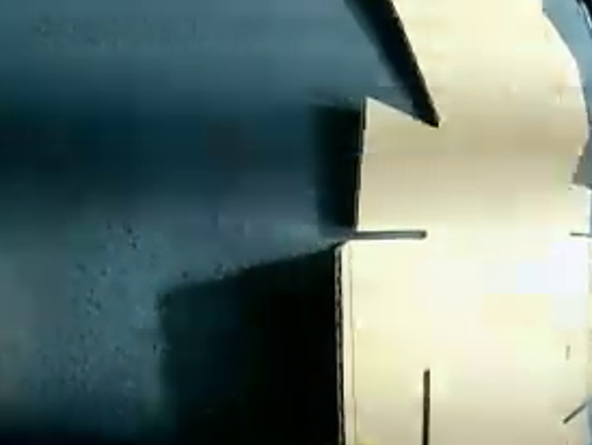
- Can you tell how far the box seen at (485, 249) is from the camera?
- approx. 7.0 in
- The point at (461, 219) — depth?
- approx. 6.4 in
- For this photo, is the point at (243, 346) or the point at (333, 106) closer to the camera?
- the point at (243, 346)
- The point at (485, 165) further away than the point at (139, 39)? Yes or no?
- yes
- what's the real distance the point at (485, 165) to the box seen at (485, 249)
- approx. 1.4 in
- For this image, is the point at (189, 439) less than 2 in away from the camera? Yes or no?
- no
